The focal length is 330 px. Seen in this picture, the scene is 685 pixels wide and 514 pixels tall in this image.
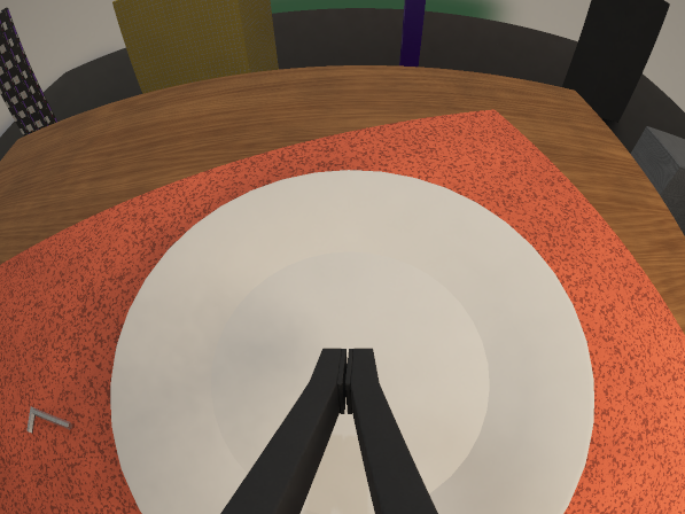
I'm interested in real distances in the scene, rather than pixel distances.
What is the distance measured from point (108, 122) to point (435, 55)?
268.4 cm

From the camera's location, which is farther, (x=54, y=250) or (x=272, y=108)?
(x=272, y=108)

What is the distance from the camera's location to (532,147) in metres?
0.25

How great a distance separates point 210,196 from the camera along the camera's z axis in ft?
0.75

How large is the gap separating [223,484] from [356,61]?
2.63 m

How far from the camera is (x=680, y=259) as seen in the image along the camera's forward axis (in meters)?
0.18

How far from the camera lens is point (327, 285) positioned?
0.581 feet

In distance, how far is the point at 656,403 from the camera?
0.12 meters

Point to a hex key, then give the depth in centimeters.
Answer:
(47, 418), 13.0 centimeters

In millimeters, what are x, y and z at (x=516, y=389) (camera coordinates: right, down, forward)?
(82, 63, 133)

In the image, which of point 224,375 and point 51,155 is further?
point 51,155

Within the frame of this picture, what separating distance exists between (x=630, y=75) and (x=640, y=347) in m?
2.67

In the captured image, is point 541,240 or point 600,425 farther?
point 541,240

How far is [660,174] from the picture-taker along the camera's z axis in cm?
73.5

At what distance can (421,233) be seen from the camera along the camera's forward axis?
18.7cm

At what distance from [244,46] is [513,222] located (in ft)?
4.38

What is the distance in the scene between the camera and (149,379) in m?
0.14

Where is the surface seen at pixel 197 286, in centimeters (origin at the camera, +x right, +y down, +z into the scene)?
(-8.0, 1.6, 17.1)

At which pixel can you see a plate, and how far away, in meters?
[351, 283], 0.177 meters
